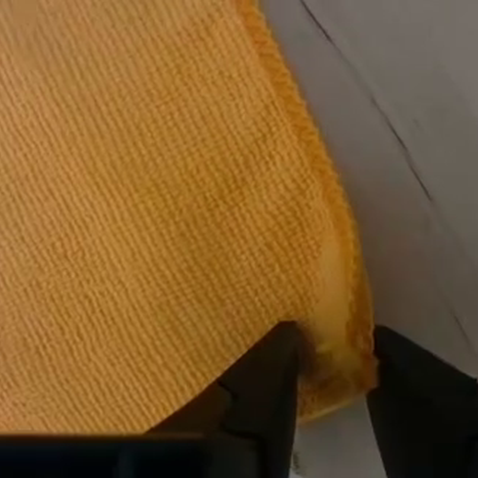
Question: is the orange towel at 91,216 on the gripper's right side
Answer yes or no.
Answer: no

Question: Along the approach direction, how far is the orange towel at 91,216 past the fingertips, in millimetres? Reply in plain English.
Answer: The axial distance from the jaws to the orange towel at 91,216 is 9 mm.

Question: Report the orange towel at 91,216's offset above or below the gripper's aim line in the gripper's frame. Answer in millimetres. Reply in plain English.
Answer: The TCP, moving up or down in the tool frame to center on the orange towel at 91,216, needs to go 29 mm up.

